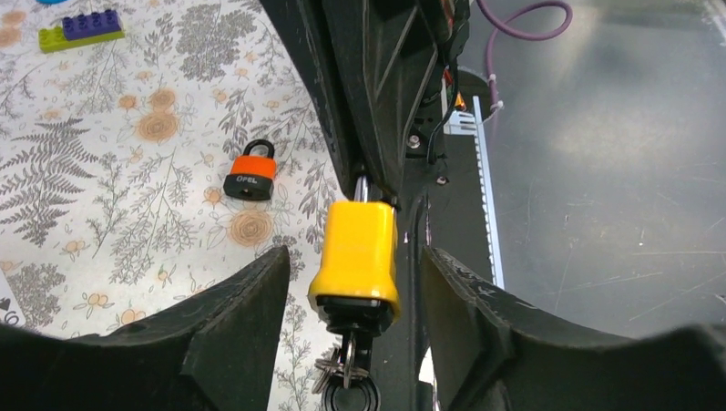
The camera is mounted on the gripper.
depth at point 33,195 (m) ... 0.38
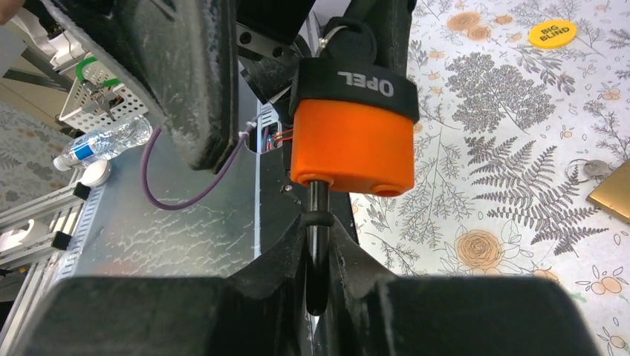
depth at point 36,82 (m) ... 2.27
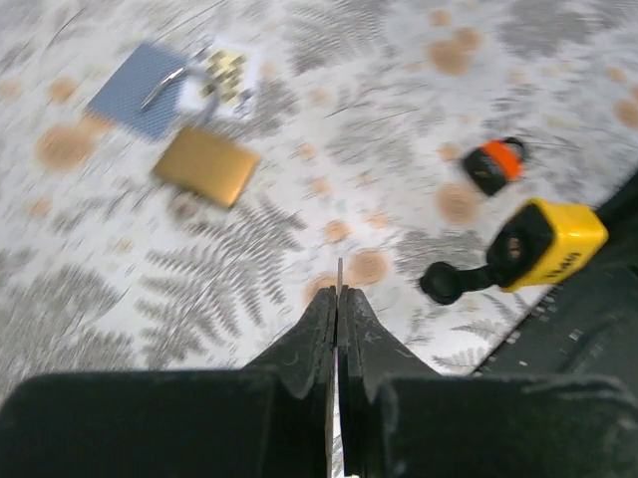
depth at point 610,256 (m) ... 0.20
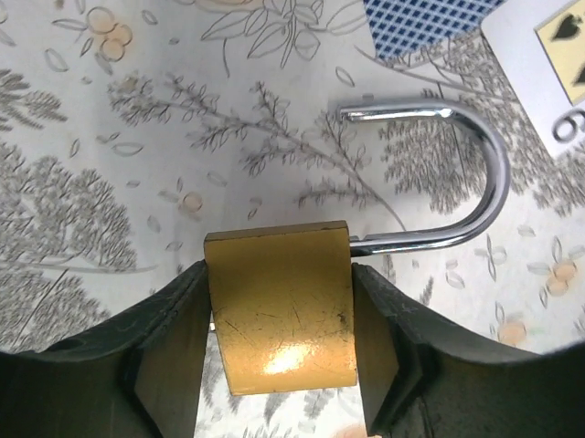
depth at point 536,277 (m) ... 0.17
